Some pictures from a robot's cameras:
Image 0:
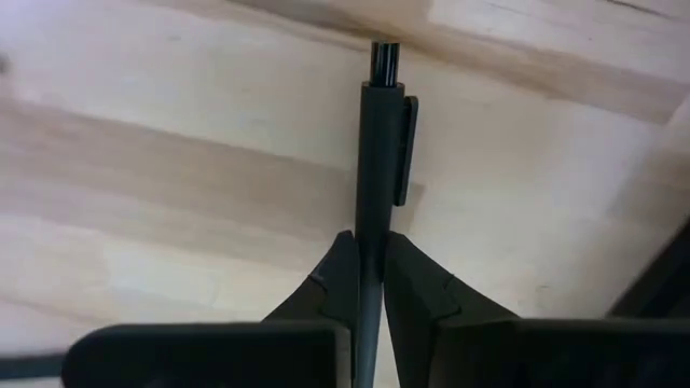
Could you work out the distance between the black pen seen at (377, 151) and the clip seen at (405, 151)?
That's roughly 0.012 m.
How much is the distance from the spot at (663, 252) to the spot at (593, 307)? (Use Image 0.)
It comes to 0.029 m.
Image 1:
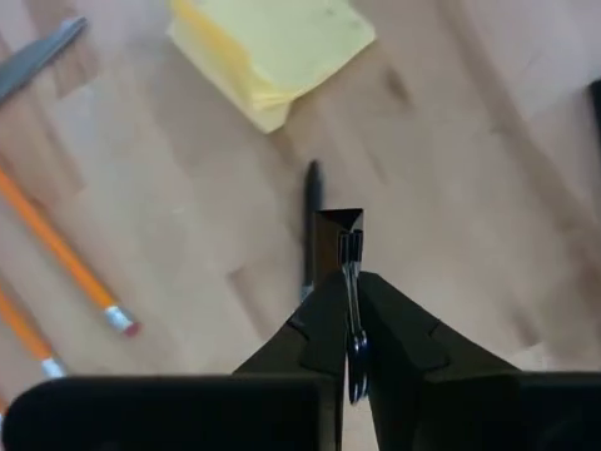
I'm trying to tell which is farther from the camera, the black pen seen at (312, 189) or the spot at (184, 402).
The black pen seen at (312, 189) is more distant.
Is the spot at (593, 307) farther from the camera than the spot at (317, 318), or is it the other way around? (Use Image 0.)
The spot at (593, 307), by depth.
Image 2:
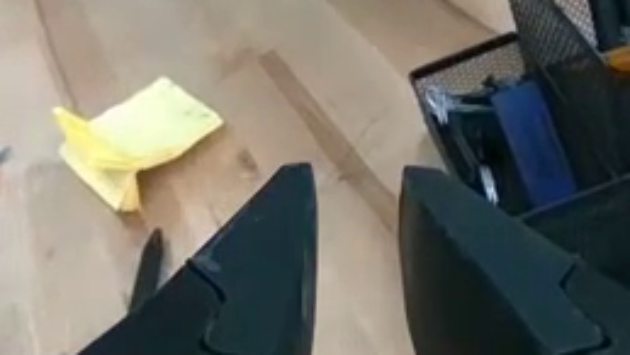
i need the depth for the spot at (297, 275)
About 0.075 m from the camera.
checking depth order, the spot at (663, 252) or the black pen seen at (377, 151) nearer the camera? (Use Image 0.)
That's the black pen seen at (377, 151).
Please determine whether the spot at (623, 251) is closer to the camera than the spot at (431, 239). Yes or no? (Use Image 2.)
no
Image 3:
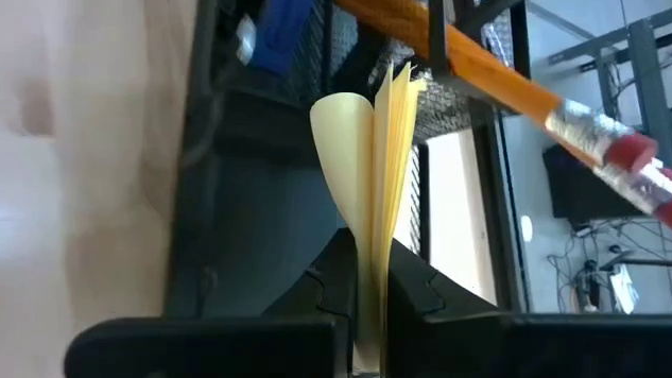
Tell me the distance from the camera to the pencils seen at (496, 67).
I'd estimate 0.094 m.
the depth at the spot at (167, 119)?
It's roughly 0.148 m from the lens.
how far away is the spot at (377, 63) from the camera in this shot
Close to 0.150 m.
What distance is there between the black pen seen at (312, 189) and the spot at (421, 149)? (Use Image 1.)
0.060 m
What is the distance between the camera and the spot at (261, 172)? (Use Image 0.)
The spot at (261, 172) sits about 0.108 m away.
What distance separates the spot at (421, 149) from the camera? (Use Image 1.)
About 0.208 m from the camera.
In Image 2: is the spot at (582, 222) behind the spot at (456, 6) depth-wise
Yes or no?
no
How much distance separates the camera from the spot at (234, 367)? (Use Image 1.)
Somewhere near 0.228 m.
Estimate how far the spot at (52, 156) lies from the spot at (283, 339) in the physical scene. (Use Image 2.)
Around 0.429 m, point to point.
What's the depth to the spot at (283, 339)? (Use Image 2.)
That's 0.065 m.
